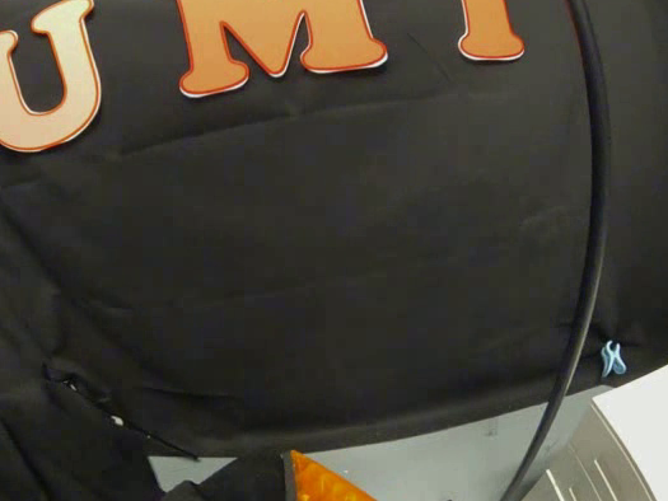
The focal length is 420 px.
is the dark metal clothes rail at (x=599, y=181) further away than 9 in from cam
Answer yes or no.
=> yes
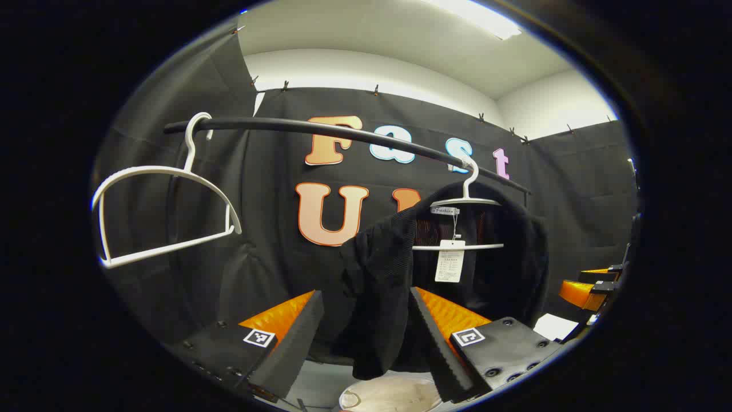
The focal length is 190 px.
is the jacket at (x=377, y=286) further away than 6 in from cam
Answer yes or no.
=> yes
